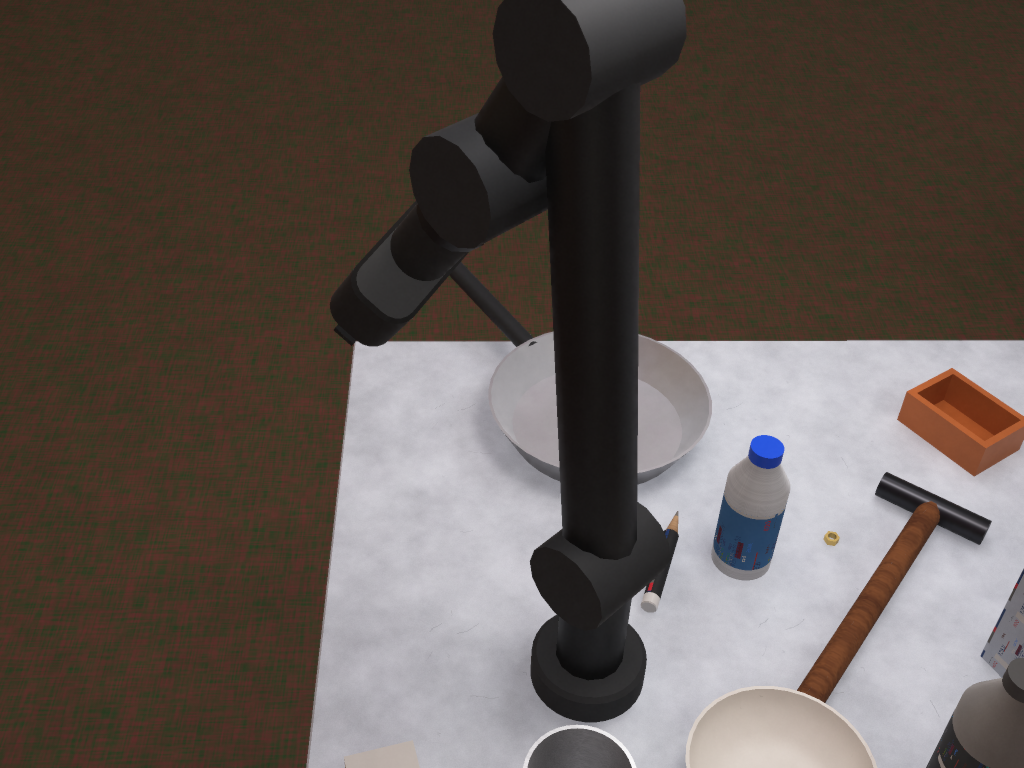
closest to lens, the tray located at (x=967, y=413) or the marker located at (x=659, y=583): marker
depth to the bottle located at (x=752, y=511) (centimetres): 102
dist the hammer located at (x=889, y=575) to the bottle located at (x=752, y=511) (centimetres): 16
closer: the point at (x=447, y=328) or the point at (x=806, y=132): point at (x=447, y=328)
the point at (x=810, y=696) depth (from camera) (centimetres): 94
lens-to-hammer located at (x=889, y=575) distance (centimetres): 106
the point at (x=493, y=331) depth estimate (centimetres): 239
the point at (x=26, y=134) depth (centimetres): 298
